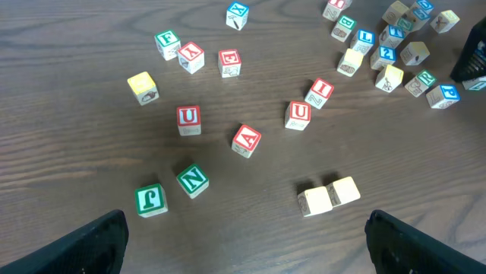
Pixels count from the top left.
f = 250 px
If you counted objects on each side of the photo's vertical midline, which side's count, right or left, would include the yellow-topped block at (140,82)? Format: JSON
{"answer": "left"}
Suppose the image is cut in two down the middle and only the left piece is saved. Is the yellow-topped block at (140,82) in the saved piece? Format: JSON
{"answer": "yes"}
